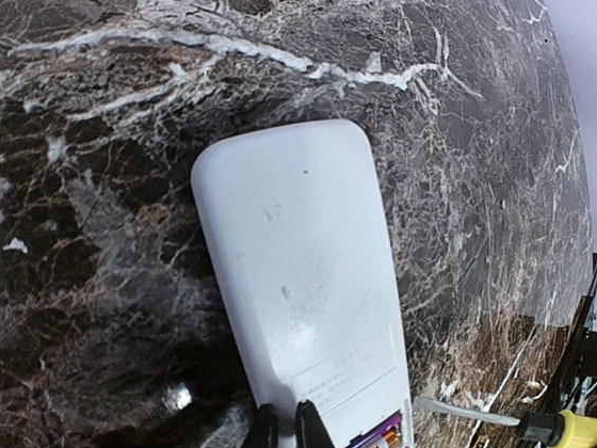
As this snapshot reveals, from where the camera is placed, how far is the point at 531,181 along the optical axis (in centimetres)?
24.8

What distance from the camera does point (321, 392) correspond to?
0.324ft

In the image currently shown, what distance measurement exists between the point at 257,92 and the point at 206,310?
2.63 inches

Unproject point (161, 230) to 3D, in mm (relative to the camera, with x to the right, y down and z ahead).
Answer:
(-36, 2, 90)

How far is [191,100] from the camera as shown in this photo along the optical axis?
0.311ft

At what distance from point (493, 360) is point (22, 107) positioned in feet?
0.878

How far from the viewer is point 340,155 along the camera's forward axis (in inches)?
3.95

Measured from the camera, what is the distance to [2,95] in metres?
0.065

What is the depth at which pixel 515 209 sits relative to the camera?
224 mm

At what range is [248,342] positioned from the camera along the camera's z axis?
0.292 ft

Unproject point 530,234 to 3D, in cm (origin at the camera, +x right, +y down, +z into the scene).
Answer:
(17.9, 0.8, 24.3)

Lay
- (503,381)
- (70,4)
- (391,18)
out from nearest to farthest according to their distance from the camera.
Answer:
(70,4) → (391,18) → (503,381)

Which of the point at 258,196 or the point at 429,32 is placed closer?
the point at 258,196

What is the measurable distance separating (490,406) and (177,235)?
0.798 feet

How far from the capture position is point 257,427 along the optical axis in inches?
3.01

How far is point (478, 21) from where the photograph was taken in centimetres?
20.8

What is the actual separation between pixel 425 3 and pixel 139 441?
231 millimetres

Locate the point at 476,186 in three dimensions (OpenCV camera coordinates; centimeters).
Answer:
(9.9, -2.1, 18.7)

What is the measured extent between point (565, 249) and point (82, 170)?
1.379ft

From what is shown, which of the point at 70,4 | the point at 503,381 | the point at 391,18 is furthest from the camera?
the point at 503,381

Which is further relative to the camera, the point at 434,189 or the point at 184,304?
the point at 434,189

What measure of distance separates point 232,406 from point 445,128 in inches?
6.08

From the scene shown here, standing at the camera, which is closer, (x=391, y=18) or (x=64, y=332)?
(x=64, y=332)
